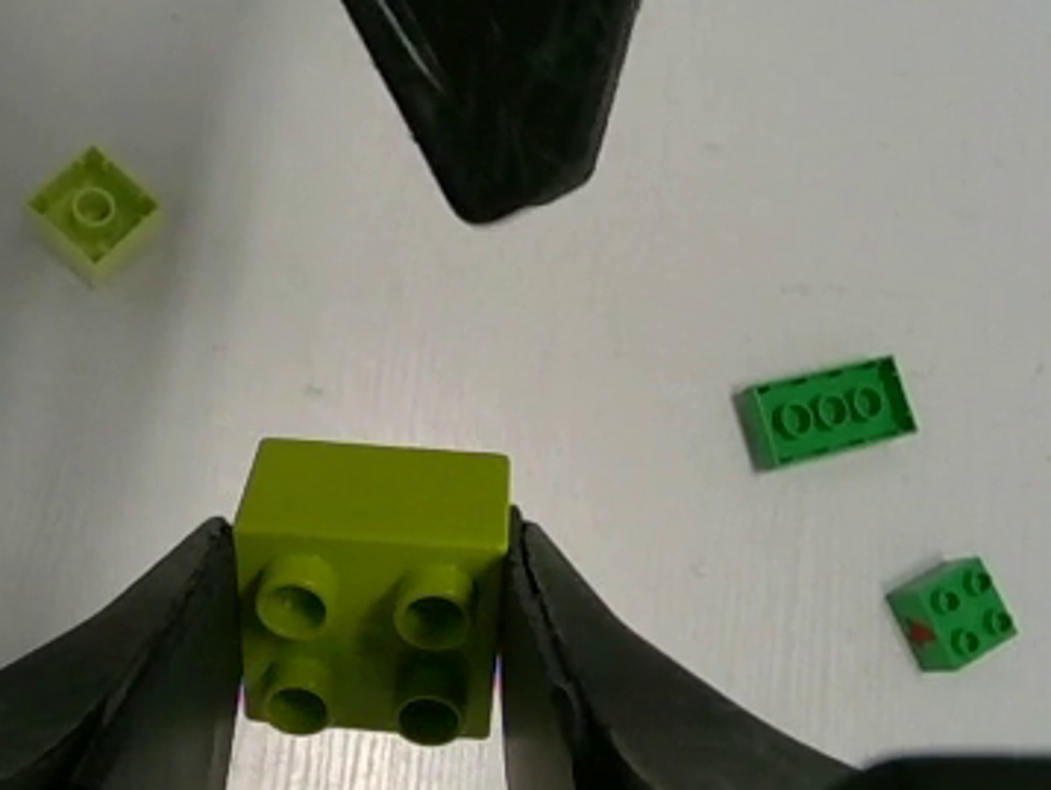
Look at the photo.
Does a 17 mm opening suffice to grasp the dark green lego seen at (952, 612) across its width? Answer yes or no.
no
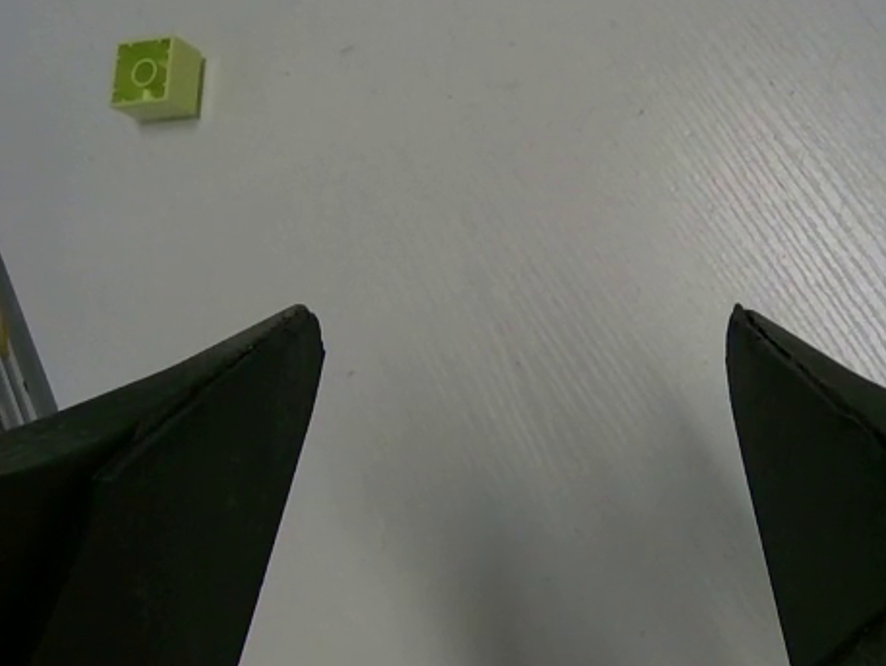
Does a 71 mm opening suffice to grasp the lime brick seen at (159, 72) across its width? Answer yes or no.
yes
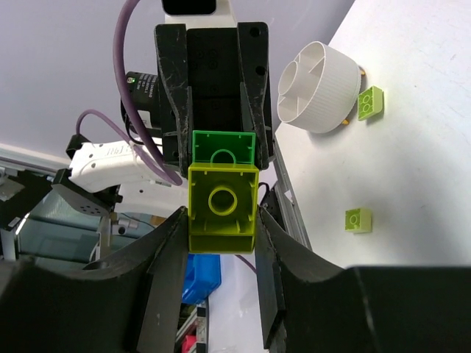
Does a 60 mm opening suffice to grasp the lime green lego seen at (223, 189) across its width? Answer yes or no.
yes
